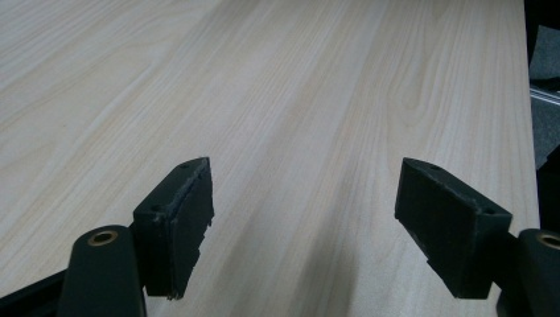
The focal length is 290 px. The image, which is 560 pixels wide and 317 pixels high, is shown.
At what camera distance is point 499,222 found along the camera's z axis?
0.211ft

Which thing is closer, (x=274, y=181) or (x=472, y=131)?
(x=274, y=181)

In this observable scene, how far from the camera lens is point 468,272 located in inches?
2.66

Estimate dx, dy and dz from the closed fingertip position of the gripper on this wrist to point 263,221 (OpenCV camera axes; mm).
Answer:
(-17, 21, 19)

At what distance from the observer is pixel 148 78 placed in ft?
0.579

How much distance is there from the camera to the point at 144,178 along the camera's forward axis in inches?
5.55

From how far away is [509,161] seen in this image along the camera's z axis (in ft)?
0.514

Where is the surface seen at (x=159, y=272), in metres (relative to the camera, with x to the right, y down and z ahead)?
(-0.029, 0.027, 0.069)

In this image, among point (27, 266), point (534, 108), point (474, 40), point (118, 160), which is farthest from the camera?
point (534, 108)

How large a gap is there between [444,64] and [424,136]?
2.75 inches

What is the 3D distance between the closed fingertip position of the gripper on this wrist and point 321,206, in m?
0.031

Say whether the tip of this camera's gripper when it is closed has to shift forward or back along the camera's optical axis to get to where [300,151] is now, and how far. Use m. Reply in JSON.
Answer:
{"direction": "forward", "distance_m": 0.041}

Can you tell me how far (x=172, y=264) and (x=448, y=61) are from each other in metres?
0.215

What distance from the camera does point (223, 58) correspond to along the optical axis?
0.620 ft

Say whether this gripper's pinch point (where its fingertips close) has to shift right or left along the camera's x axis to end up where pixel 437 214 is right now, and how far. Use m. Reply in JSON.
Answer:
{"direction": "right", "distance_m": 0.033}

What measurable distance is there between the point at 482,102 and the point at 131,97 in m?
0.216

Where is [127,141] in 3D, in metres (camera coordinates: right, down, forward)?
(-0.081, -0.009, 0.152)

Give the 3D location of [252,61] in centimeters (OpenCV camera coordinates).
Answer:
(-1.8, -6.4, 18.9)

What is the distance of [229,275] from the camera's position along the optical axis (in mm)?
120

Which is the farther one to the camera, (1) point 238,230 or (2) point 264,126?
(2) point 264,126

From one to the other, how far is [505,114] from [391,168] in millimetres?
89

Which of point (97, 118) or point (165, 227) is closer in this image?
point (165, 227)

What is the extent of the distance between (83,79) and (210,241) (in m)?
0.131

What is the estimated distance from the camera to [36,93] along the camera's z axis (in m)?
0.166

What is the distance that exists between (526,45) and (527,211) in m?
0.144

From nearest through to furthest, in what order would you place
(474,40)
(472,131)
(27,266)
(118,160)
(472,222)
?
(472,222), (27,266), (118,160), (472,131), (474,40)

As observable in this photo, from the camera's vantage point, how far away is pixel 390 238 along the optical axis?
13.2cm
